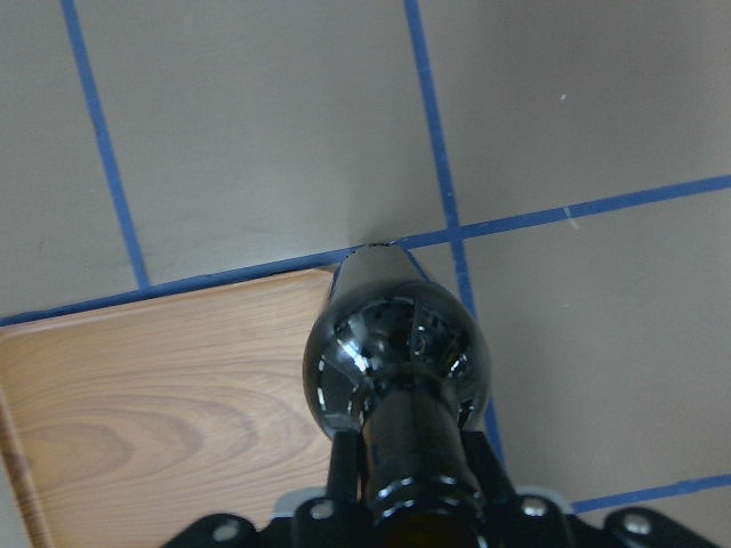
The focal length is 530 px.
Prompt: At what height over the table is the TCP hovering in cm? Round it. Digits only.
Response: 25

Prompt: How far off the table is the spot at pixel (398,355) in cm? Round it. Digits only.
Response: 23

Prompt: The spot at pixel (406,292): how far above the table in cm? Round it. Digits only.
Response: 21

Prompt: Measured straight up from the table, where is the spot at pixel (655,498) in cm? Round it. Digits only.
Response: 0

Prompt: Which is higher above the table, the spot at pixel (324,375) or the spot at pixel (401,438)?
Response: spot at pixel (401,438)

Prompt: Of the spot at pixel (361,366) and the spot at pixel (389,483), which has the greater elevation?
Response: spot at pixel (389,483)

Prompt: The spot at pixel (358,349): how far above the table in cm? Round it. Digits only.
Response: 22

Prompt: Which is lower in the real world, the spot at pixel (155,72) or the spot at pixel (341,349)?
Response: spot at pixel (155,72)

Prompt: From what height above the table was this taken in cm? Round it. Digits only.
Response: 40

